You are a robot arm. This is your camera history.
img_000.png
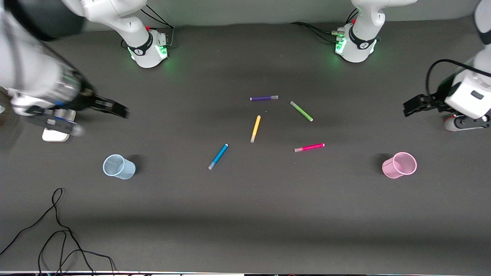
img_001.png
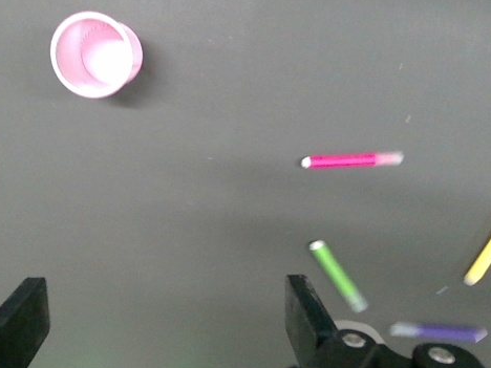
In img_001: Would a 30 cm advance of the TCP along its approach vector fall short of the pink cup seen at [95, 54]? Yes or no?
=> Yes.
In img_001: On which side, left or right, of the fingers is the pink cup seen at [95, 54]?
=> Left.
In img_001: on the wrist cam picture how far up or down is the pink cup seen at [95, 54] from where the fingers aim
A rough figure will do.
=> 15 cm up.
